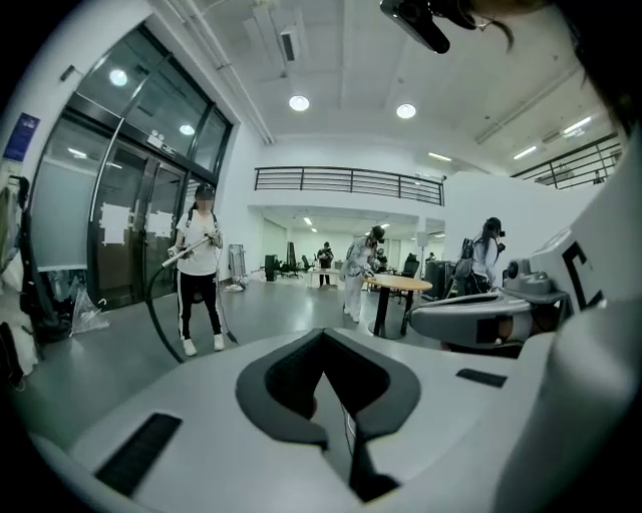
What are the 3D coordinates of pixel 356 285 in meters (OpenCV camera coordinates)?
(0.549, 0.462, 2.271)

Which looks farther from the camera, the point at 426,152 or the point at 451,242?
the point at 426,152

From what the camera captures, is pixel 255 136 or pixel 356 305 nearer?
pixel 356 305

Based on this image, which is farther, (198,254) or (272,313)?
(272,313)

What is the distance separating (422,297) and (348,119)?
5.601m

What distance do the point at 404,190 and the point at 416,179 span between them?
618 millimetres

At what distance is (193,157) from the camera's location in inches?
90.86

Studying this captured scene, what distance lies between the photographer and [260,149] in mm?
4363

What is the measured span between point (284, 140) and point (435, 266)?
6024mm

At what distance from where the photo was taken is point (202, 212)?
1165 millimetres

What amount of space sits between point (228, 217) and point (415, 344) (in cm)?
453.9

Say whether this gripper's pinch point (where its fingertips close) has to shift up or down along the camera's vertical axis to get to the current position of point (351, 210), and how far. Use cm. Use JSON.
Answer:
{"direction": "up", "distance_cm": 135.3}

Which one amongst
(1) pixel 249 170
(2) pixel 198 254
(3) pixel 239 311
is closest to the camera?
(2) pixel 198 254

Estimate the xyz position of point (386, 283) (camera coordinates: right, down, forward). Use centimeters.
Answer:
(77.9, 33.2, 169.5)

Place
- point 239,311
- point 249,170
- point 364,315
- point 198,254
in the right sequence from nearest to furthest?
point 198,254
point 239,311
point 364,315
point 249,170

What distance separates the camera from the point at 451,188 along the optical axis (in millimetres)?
3510

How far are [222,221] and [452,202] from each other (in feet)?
20.805

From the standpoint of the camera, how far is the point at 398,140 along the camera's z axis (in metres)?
3.988

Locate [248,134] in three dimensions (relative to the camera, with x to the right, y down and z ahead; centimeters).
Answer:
(-216.5, -360.2, 355.3)

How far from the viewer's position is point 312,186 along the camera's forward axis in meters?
4.258

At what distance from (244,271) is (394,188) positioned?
5.106 m

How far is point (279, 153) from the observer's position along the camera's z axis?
4.392 metres

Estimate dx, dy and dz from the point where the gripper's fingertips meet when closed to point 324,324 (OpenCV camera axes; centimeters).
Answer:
(4.5, 96.4, 199.9)

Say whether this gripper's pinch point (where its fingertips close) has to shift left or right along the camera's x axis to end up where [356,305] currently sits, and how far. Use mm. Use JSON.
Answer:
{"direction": "right", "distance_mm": 563}

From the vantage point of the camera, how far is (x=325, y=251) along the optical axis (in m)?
5.204

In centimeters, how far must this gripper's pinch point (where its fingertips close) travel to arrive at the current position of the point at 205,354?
174.1

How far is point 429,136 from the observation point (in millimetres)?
3586
